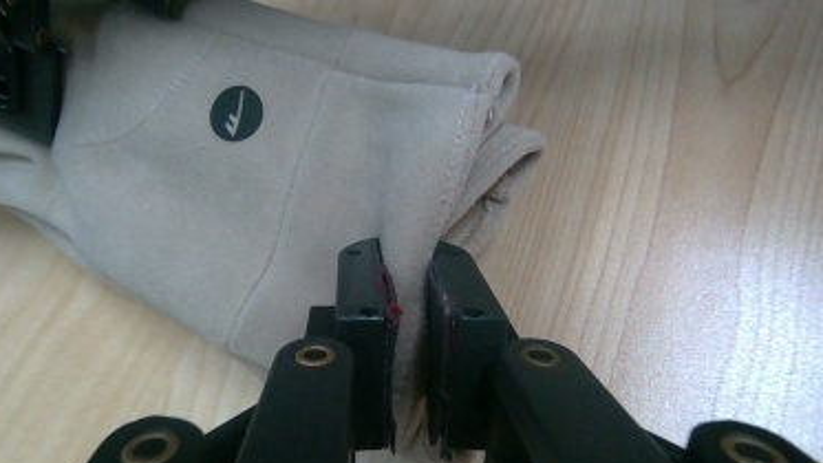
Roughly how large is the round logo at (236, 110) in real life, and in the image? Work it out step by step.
Actual size ≈ 1.7 cm
Edge pixels: (236, 87), (236, 140)
Size in pixels = 140 - 87 = 53 px
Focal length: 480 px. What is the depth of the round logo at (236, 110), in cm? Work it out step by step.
Distance from the camera = focal length · actual size / size in pixels = 480 · 1.7 / 53 = 15.4 cm
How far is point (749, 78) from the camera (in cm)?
13.1
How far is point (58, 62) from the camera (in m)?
0.152
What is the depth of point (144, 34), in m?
0.160
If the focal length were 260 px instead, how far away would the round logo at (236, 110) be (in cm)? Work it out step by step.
Distance from the camera = focal length · actual size / size in pixels = 260 · 1.7 / 53 = 8.3 cm
